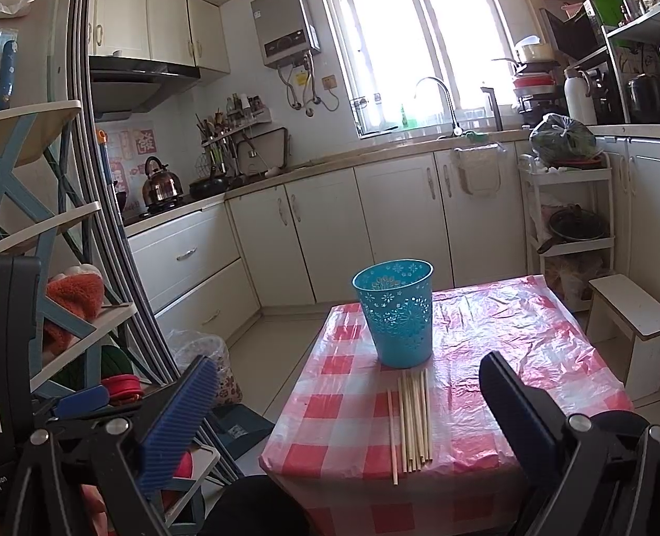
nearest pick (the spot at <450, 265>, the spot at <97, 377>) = spot at <97, 377>
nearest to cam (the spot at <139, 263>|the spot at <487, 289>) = spot at <487, 289>
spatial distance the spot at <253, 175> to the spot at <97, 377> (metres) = 1.84
